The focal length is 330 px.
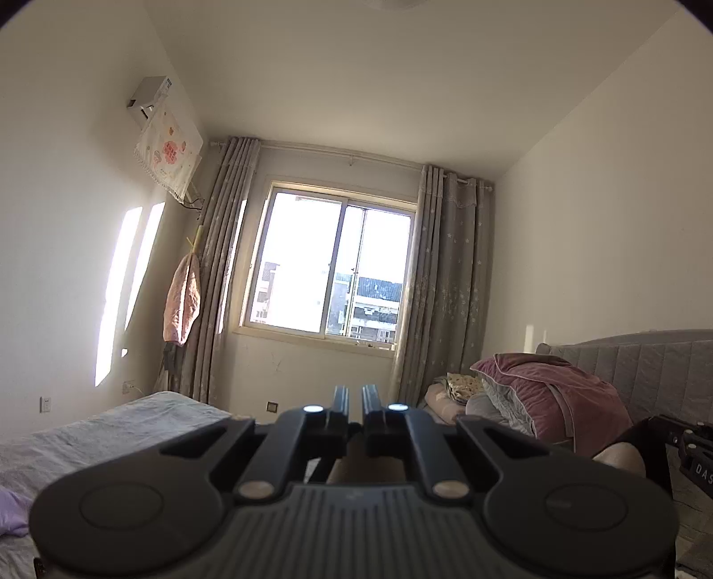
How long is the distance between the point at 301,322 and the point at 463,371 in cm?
142.6

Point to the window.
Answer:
(331, 267)

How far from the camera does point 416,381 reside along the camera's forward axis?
8.428 feet

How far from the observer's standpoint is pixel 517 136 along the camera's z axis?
2063 millimetres

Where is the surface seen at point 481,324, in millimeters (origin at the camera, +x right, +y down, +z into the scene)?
(1077, 76, 2699)

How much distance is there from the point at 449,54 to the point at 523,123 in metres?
0.792

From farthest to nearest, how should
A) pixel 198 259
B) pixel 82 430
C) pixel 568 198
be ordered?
pixel 198 259 > pixel 568 198 > pixel 82 430

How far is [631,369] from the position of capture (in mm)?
1012

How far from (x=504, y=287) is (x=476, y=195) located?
941 millimetres

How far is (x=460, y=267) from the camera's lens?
2.734 metres

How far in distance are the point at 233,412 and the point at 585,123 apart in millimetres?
3354

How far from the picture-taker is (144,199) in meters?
1.871

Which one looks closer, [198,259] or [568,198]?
[568,198]

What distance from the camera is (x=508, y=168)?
8.275ft

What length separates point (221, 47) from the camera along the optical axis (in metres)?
1.524

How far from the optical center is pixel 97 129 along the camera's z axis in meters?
1.186

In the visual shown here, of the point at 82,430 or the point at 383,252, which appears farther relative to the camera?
the point at 383,252

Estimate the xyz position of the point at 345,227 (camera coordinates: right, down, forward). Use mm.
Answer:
(-78, -785, 2907)
